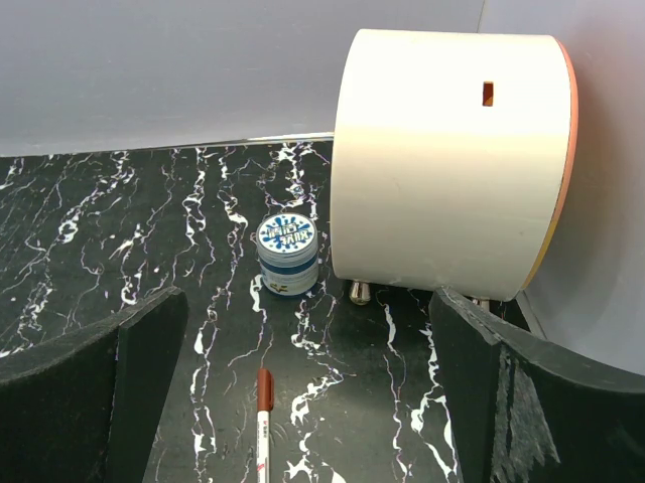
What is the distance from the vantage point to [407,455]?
367 mm

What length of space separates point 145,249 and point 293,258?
0.699ft

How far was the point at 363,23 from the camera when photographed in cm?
61.6

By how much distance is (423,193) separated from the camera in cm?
32.2

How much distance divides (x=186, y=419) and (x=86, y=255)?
26.2 centimetres

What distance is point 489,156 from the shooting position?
1.002 feet

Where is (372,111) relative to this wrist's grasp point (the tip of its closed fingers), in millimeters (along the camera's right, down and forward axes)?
(42, -115, 173)

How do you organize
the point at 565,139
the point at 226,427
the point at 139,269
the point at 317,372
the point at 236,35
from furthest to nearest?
the point at 236,35, the point at 139,269, the point at 317,372, the point at 226,427, the point at 565,139

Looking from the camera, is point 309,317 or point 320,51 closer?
point 309,317

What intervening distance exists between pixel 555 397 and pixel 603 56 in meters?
0.404

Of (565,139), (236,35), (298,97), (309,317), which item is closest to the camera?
(565,139)

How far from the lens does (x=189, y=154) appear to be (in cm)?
68.1

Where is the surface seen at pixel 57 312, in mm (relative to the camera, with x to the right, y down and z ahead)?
(-287, 77, 474)

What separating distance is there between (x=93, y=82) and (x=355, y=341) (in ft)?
1.764

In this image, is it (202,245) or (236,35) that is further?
(236,35)

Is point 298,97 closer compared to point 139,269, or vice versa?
point 139,269

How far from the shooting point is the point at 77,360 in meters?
0.085

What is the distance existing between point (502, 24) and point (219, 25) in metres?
0.376

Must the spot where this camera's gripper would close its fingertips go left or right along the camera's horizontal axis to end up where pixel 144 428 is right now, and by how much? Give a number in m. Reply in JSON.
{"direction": "left", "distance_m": 0.041}

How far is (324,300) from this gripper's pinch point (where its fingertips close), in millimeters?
337

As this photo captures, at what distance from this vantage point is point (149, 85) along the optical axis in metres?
0.653

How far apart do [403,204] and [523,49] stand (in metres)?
0.154

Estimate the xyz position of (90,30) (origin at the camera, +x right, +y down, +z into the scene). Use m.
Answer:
(-0.315, -0.287, 0.596)

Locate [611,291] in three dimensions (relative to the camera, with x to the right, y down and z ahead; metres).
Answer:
(0.249, 0.043, 0.368)

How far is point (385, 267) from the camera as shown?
0.384 metres

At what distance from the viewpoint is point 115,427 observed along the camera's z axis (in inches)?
3.84

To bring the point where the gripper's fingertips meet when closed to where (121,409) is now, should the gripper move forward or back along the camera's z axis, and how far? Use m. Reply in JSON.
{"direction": "back", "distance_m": 0.049}
